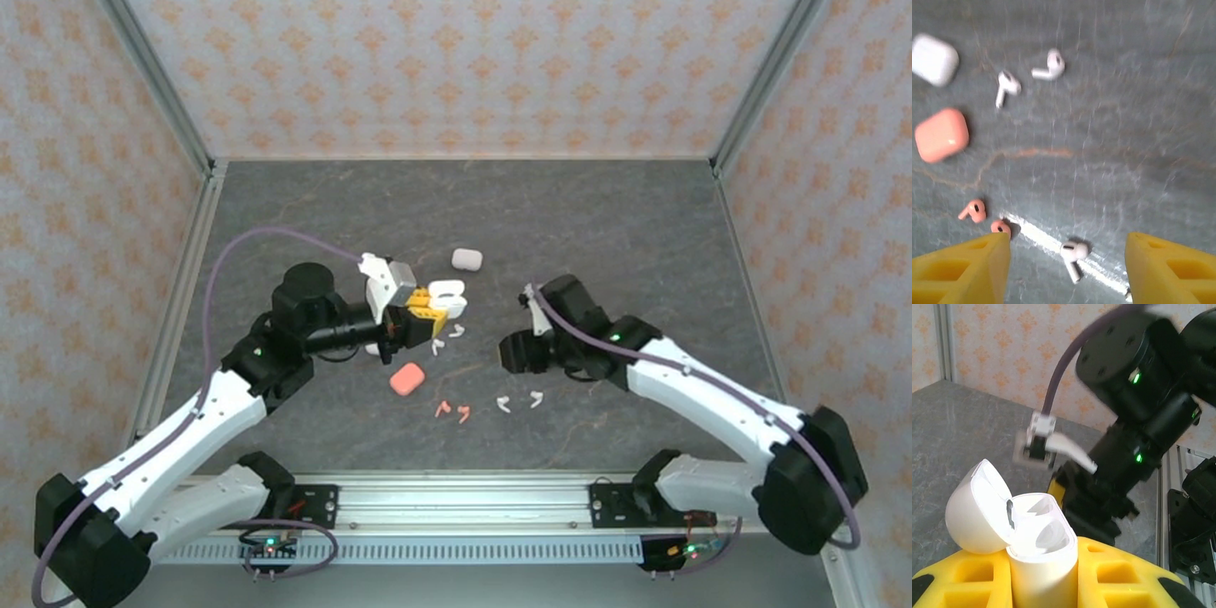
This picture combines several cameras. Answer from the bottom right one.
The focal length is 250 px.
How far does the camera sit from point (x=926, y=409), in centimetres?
63.0 centimetres

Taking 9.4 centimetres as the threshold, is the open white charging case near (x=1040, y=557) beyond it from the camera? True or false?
False

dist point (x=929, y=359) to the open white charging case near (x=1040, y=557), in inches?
33.8 inches

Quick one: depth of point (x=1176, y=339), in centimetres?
18.2 centimetres

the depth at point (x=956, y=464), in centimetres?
49.7 centimetres

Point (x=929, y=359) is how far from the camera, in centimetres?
74.1 centimetres

